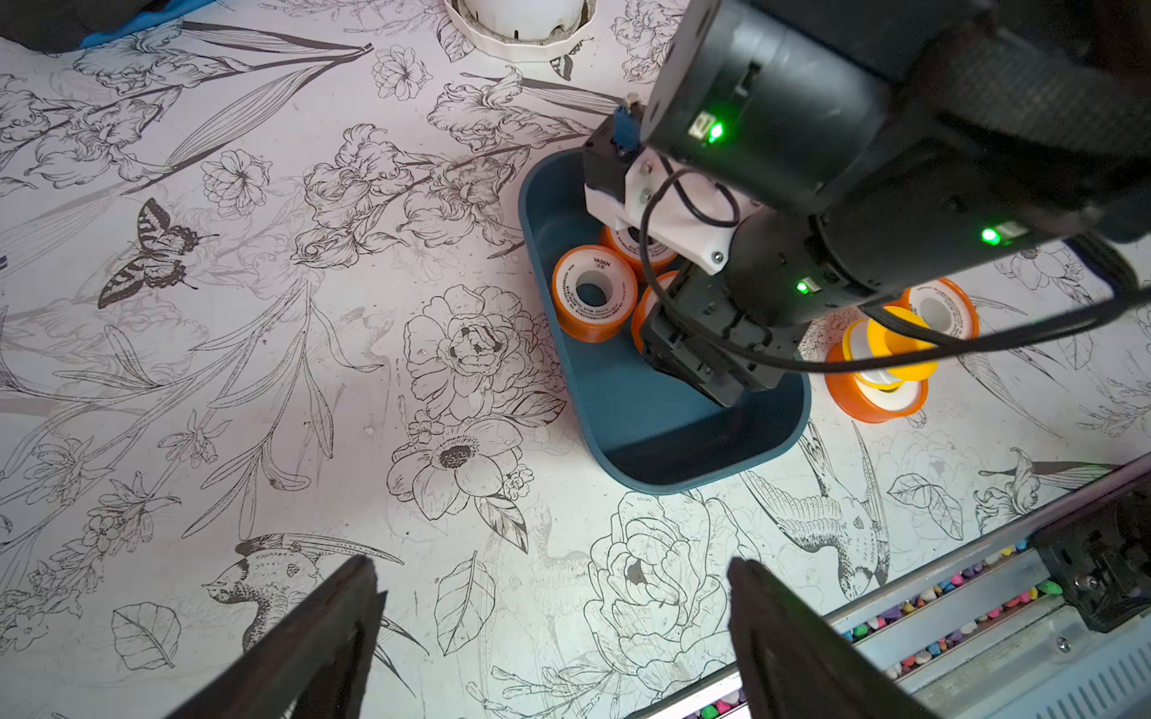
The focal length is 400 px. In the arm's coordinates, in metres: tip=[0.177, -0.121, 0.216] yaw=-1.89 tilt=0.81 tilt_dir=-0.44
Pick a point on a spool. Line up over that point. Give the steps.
Spool: pixel (589, 268)
Going straight down, the gripper lands at: (520, 528)
Error right in the picture ≈ 0.049 m
Error up in the picture ≈ 0.186 m
Picture right, in the arm's axes = (cos(yaw), sin(yaw)) = (cos(-1.89), sin(-1.89)) = (-0.314, -0.949)
Picture up, in the arm's axes = (-sin(yaw), cos(yaw)) = (0.949, -0.314)
Move = error right * picture right + error up * picture up = 0.049 * (-0.314, -0.949) + 0.186 * (0.949, -0.314) = (0.161, -0.105) m
Target = tip + move = (0.177, -0.121) + (0.161, -0.105) = (0.338, -0.226) m
Distance to move = sqrt(0.161^2 + (-0.105)^2) = 0.192 m
Lined up to begin with (within 0.02 m)? 0.192 >= 0.02, so no
